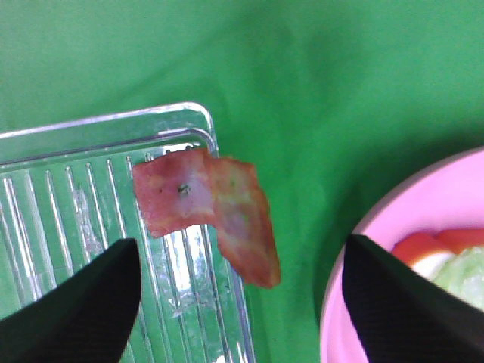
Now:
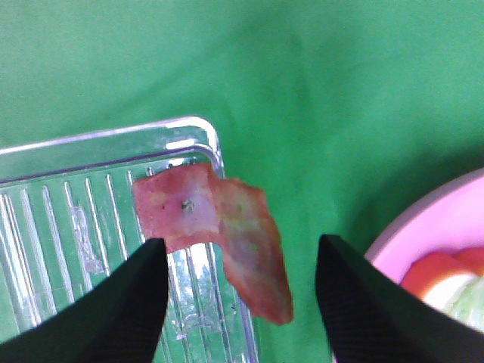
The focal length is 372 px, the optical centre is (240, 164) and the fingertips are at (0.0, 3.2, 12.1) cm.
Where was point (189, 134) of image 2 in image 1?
[186, 119]
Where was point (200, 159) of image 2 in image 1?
[195, 145]
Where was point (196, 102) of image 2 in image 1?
[192, 89]
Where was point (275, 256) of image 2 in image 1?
[264, 224]
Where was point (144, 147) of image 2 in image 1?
[143, 130]
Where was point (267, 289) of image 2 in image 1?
[257, 256]
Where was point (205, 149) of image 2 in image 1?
[201, 132]
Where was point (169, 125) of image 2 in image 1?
[168, 110]
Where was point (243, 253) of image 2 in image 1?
[235, 225]
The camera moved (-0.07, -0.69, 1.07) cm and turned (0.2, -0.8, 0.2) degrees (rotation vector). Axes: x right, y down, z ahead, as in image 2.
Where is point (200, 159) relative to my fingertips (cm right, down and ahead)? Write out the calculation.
In image 1: (195, 145)
Lens distortion: small
With the camera's turn undone = (195, 145) rotated by (-0.2, 0.8, -0.2) degrees = (200, 146)
Shift in y = 146 - 159 = -13 px
Pixels from centre = 146 - 164 = -18 px
Depth = (focal length · move down - pixels from centre · move ahead) / shift = (372 · (-0.69) - (-18) · 1.07) / (-13) = (-256.68 - (-19.26)) / (-13) = -237.42 / (-13) = 18.3 cm
Right of the camera = (x - centre x) · depth / focal length = (200 - 240) · 18.3 / 372 = -2.0 cm
Down from the camera = (y - centre y) · depth / focal length = (159 - 164) · 18.3 / 372 = -0.2 cm
Offset = (right, down, depth) - fingertips = (-2.0, -0.2, 18.3) - (0.0, 3.2, 12.1) = (-2.0, -3.4, 6.2) cm
Between the fingers? no
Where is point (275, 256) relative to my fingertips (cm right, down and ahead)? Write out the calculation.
In image 1: (264, 224)
Lens distortion: small
With the camera's turn undone = (264, 224) rotated by (-0.2, 0.8, -0.2) degrees = (269, 225)
Shift in y = 225 - 256 = -31 px
Pixels from centre = 225 - 164 = 61 px
Depth = (focal length · move down - pixels from centre · move ahead) / shift = (372 · (-0.69) - 61 · 1.07) / (-31) = (-256.68 - 65.27) / (-31) = -321.95 / (-31) = 10.4 cm
Right of the camera = (x - centre x) · depth / focal length = (275 - 240) · 10.4 / 372 = 1.0 cm
Down from the camera = (y - centre y) · depth / focal length = (256 - 164) · 10.4 / 372 = 2.6 cm
Offset = (right, down, depth) - fingertips = (1.0, 2.6, 10.4) - (0.0, 3.2, 12.1) = (1.0, -0.6, -1.7) cm
Between the fingers? maybe
